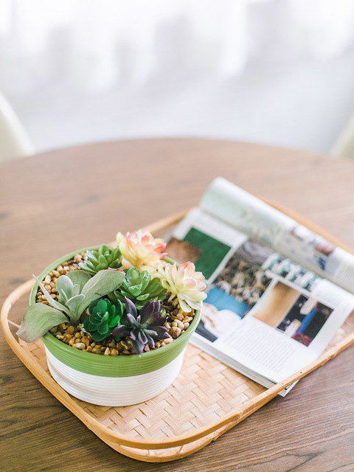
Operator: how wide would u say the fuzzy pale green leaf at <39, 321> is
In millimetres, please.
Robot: 34 mm or so.
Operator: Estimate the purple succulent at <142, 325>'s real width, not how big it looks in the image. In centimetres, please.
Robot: Probably around 6.1 cm.
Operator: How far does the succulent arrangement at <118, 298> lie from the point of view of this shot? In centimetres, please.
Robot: I'd estimate 84.9 cm.
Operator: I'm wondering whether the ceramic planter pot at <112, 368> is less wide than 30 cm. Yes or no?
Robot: yes
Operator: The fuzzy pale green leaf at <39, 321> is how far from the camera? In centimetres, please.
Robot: Roughly 83.0 cm.
